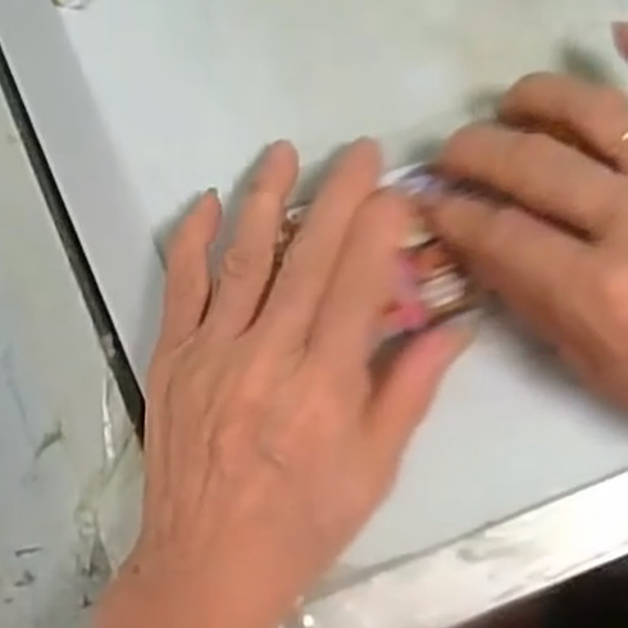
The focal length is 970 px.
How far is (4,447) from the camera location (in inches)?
13.85

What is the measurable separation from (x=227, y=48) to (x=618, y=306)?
166 mm

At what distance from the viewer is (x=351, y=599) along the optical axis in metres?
0.331

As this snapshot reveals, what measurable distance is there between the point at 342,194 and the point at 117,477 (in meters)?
0.127

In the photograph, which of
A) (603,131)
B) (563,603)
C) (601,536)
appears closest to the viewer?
(603,131)

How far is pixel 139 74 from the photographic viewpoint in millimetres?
342

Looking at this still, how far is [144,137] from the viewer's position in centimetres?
34.2

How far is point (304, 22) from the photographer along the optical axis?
336 millimetres

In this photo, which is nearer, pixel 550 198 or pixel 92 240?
pixel 550 198

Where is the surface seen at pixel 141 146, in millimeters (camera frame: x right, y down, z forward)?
(-61, -59, 342)

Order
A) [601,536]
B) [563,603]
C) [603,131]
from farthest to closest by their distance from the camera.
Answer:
[563,603], [601,536], [603,131]

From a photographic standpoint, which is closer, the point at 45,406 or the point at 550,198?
the point at 550,198

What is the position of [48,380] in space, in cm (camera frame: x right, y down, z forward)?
(-9.4, 2.3, 34.9)

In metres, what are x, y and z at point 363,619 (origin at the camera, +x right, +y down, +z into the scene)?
(0.017, 0.102, 0.330)

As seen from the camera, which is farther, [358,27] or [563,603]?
[563,603]

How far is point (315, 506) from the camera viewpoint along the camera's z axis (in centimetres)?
28.9

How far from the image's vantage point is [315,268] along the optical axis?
0.307 metres

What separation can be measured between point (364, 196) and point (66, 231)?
4.37 inches

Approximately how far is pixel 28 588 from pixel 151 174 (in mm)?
152

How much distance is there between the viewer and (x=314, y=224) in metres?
0.314

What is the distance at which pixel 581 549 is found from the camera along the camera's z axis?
31.9cm

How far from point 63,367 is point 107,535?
0.060 metres

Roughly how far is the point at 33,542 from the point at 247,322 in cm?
11.9
